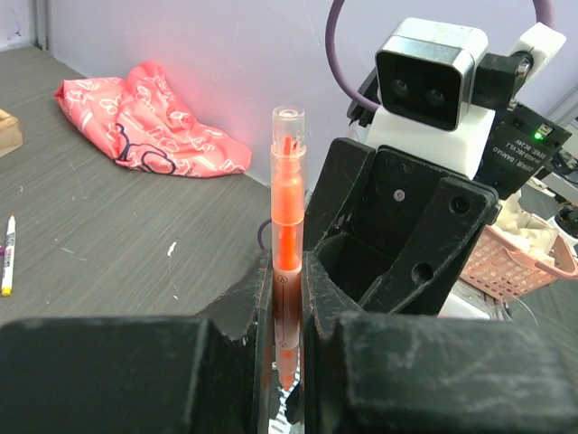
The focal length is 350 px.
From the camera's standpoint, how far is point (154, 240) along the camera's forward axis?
0.590 metres

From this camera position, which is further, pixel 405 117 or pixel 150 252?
pixel 150 252

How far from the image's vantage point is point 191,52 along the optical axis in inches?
29.57

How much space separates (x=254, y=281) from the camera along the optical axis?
10.6 centimetres

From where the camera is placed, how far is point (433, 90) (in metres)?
0.156

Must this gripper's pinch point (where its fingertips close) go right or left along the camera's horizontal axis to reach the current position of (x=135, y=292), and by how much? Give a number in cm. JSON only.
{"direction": "left", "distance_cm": 22.4}

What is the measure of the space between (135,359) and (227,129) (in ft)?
2.756

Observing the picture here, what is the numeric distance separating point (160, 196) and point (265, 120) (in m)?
0.289

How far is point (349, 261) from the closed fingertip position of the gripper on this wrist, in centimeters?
6.2

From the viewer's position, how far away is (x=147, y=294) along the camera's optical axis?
1.718 feet

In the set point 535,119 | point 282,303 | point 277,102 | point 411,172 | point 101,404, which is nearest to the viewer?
point 101,404

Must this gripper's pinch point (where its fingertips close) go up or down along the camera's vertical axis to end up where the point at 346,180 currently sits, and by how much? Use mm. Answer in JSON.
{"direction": "up", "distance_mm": 36}

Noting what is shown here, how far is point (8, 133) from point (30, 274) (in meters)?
0.250

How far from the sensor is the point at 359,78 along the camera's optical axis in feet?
2.215

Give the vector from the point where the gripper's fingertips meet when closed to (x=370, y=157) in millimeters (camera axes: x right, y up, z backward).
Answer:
(43, 47, -27)

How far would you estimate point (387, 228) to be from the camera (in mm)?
185

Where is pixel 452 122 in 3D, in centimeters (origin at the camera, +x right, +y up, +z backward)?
(7.6, 4.5, -16.3)

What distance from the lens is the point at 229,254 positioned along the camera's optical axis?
63.8 cm

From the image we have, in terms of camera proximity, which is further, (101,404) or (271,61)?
(271,61)

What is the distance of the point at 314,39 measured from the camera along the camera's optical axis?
2.177 feet

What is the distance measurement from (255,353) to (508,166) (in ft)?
0.661

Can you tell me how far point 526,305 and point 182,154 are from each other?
0.965m

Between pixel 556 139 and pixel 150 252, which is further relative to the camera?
pixel 150 252

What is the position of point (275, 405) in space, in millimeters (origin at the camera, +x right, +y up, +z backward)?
(-20, -262, -493)

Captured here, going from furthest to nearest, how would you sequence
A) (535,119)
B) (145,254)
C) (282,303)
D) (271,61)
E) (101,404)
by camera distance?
(271,61) → (145,254) → (535,119) → (282,303) → (101,404)

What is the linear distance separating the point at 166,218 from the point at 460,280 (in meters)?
0.712

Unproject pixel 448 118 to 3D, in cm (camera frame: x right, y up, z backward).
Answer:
(7.4, 4.6, -16.3)
